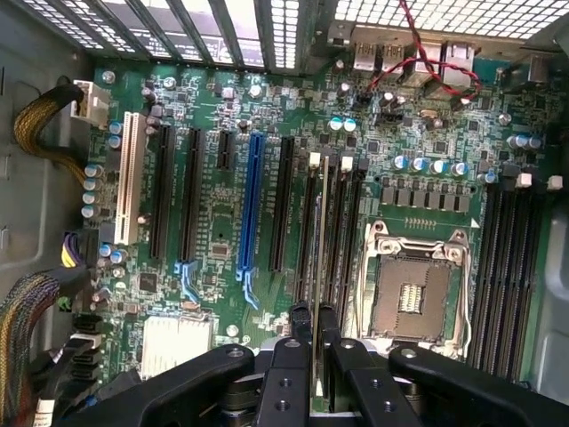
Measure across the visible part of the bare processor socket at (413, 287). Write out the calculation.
Real span: about 7.7 cm
Edge pixels: (357, 282), (468, 293)
Span in the image = sqrt((468 - 357)^2 + (293 - 282)^2) = 112 px
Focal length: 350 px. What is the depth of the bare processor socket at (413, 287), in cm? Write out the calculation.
Depth = focal length * real span / span in the image = 350 * 7.7 / 112 = 24.1 cm
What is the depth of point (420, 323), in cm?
24.0
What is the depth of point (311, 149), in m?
0.237
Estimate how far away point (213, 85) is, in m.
0.235
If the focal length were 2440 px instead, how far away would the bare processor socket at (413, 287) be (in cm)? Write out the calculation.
Depth = focal length * real span / span in the image = 2440 * 7.7 / 112 = 167.8 cm
